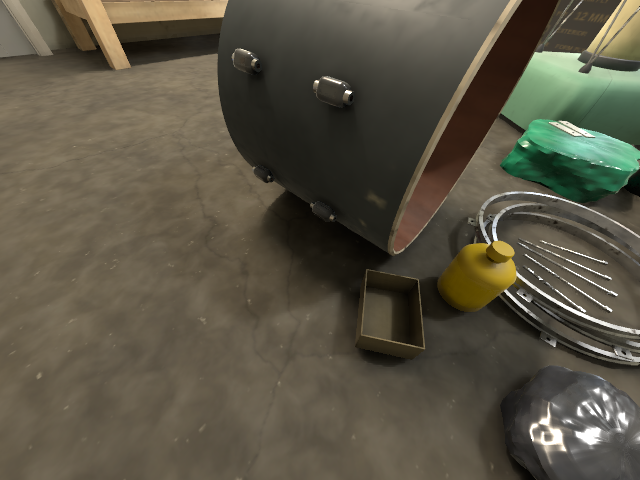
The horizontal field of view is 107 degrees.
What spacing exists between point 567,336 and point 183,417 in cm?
55.5

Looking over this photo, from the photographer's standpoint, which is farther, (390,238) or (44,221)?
(44,221)

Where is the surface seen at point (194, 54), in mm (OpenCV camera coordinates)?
(-747, -1104, 1407)

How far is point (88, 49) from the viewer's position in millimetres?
1343

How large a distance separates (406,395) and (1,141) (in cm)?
119.2

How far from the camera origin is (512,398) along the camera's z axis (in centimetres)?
30.7

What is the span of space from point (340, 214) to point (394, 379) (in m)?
0.244

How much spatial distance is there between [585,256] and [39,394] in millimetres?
941

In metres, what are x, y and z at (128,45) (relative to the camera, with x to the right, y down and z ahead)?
(-1.188, -1.207, 1.466)

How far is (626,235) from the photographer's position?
1.554 feet

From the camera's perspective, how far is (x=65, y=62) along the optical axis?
1.180 metres

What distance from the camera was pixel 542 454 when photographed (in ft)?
0.799

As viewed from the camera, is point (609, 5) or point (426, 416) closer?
point (426, 416)

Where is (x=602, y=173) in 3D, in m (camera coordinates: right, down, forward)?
(0.695, -0.163, 0.581)

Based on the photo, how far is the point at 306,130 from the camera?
287 millimetres

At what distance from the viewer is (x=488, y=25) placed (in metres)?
0.179

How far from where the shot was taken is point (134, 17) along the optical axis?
43.71 inches

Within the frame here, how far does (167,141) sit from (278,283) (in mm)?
625

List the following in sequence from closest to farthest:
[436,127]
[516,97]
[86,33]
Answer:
[436,127]
[516,97]
[86,33]

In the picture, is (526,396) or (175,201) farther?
(175,201)

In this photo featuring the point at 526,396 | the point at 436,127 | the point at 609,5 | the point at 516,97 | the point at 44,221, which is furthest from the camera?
the point at 609,5

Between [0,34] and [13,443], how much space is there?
6.172 feet

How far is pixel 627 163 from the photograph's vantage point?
578mm
